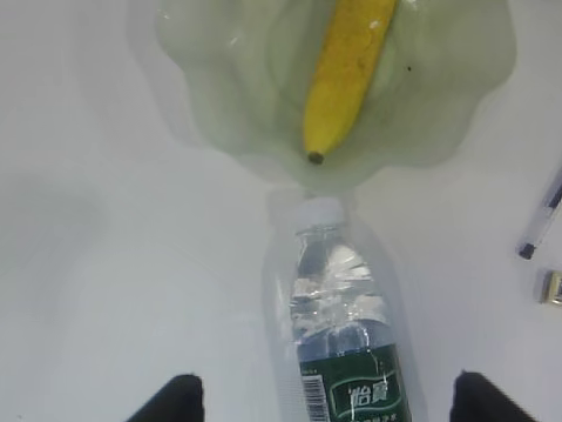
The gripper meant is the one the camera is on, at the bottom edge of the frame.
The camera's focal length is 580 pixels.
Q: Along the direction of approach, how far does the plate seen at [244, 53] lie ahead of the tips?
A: about 31.7 centimetres
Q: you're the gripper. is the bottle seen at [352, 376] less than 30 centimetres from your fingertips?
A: yes
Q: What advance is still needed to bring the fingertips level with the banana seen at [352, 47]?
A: about 29.1 centimetres
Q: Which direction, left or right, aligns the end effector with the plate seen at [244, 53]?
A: left
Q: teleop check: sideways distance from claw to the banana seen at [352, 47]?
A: right 1.8 centimetres
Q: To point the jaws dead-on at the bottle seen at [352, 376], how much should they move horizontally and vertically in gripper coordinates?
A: right 1.6 centimetres, down 10.3 centimetres
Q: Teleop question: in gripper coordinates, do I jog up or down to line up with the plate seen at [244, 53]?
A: up
